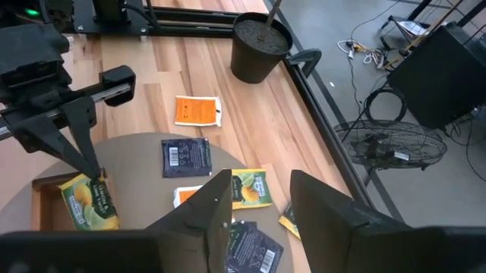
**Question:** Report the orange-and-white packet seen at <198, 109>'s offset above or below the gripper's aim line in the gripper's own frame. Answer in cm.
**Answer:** The TCP, moving up or down in gripper coordinates to center on the orange-and-white packet seen at <198, 109>, needs to go 5.2 cm down.

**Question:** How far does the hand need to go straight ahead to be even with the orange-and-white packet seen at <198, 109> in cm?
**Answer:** The along-axis distance from the fingertips to the orange-and-white packet seen at <198, 109> works out to 33.8 cm.

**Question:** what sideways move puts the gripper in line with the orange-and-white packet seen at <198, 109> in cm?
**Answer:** The TCP must translate sideways to align with the orange-and-white packet seen at <198, 109>, by 8.7 cm left.

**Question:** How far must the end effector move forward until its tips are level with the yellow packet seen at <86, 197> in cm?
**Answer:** Looking down the gripper's axis, the fingertips are behind the yellow packet seen at <86, 197> by 12.8 cm.

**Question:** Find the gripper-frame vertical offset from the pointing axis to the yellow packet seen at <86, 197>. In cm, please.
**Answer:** In the gripper's frame, the yellow packet seen at <86, 197> sits relative to its pointing line, up or down, at 9.7 cm down.

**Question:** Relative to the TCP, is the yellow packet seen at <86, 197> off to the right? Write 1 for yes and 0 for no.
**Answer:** 0

